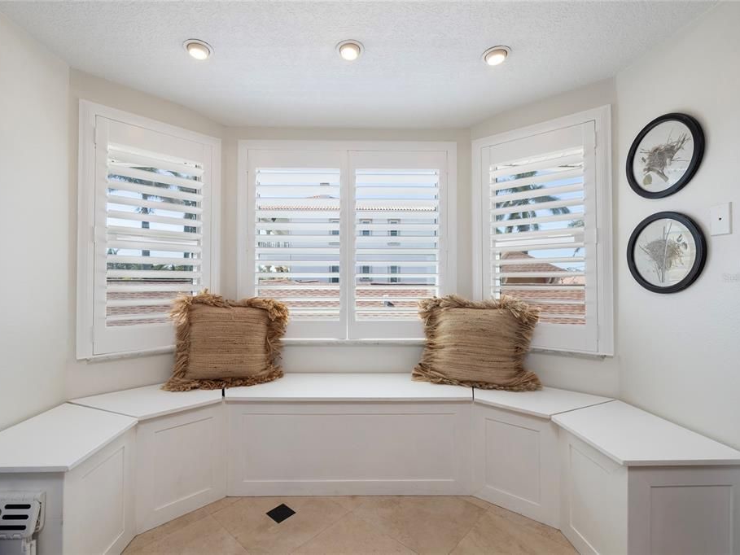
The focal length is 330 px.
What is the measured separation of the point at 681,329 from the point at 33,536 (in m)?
2.84

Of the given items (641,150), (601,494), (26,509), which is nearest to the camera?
(26,509)

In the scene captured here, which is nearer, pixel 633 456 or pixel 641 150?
pixel 633 456

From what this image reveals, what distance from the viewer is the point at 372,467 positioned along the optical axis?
186cm

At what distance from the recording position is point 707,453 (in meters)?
1.36

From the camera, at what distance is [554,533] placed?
5.44ft

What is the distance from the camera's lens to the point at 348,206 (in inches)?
92.5

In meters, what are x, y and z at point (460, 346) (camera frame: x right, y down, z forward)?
(0.56, 0.43, 2.08)

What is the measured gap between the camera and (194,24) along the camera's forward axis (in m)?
1.44

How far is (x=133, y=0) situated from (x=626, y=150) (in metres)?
2.51

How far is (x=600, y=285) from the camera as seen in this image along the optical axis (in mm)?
1971

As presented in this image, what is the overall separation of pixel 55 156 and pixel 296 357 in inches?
70.1

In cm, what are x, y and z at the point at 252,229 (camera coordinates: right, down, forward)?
(-85, -34, 230)

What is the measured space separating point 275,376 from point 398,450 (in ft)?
2.88

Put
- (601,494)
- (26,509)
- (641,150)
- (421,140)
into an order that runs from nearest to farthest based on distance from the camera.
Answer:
(26,509) < (601,494) < (641,150) < (421,140)

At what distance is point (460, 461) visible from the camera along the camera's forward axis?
1888mm

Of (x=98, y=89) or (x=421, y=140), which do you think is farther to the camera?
(x=421, y=140)

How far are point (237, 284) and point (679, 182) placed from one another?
8.27 feet

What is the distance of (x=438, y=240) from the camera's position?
7.80 ft

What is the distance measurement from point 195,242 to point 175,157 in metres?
0.56

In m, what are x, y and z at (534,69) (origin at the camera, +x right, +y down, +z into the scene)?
(0.89, -1.13, 1.84)

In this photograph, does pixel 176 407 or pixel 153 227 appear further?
pixel 153 227

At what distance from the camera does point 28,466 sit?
1.13 metres
